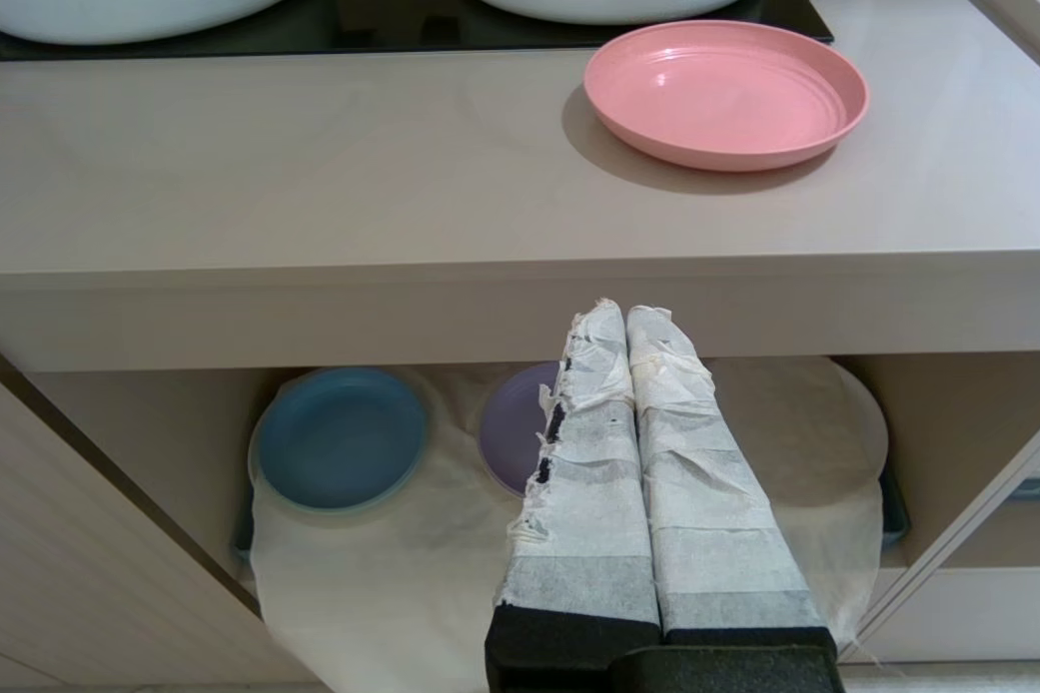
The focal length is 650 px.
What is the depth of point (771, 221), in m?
0.389
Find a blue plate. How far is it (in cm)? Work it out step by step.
Pixel: (342, 435)
Opposite edges: (256, 439), (427, 439)
Apparent size = 427 - 256 = 171 px
Actual size ~ 19.4 cm
Distance from the camera = focal length * actual size / apparent size = 650 * 19.4 / 171 = 73.7 cm
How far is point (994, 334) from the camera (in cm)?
43.8
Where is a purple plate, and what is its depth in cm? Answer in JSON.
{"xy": [515, 423], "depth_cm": 77.5}
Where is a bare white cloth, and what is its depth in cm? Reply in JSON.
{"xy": [381, 590], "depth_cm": 71.3}
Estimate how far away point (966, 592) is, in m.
0.788
